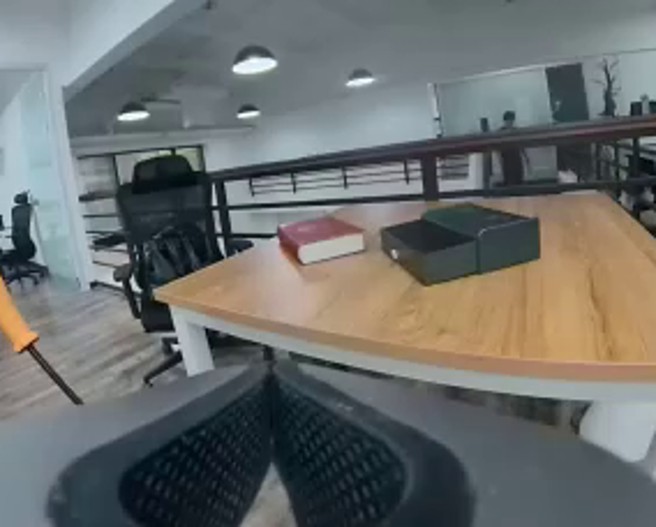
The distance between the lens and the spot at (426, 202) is 1.4 m.
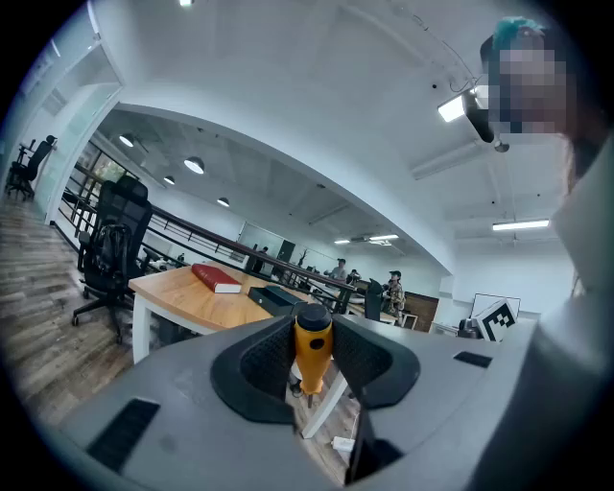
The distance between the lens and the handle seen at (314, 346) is 0.1 m.
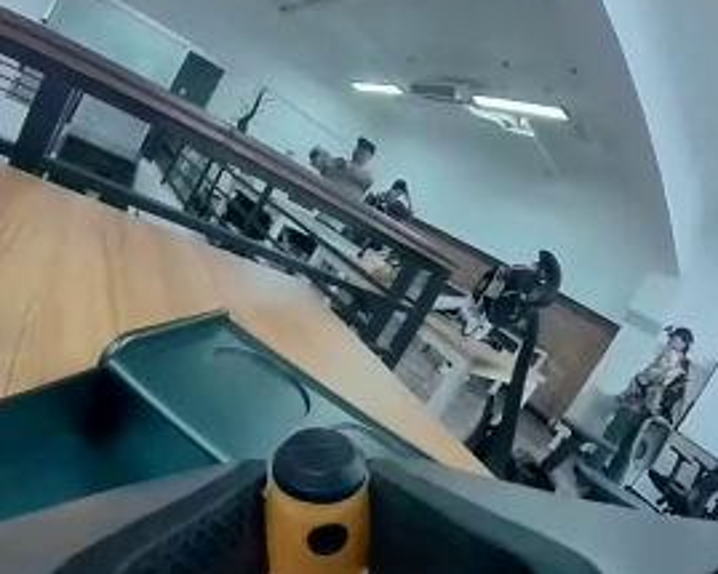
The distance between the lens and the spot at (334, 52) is 5.7 m.
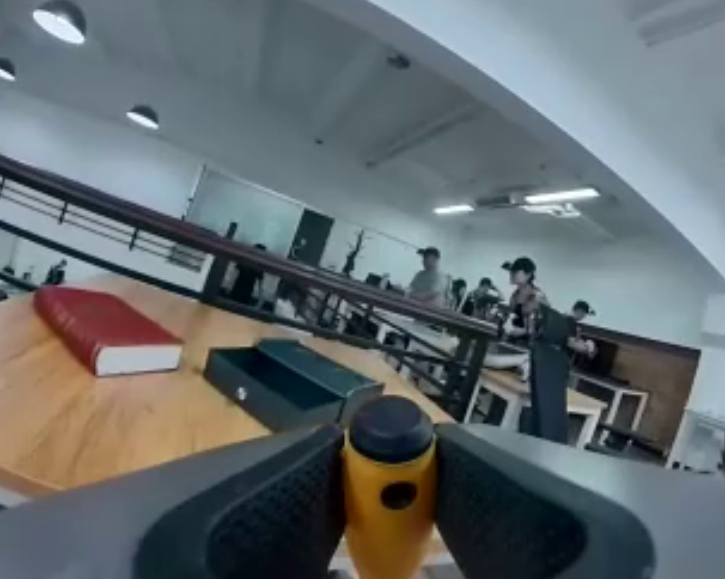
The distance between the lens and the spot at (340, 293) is 1.5 m.
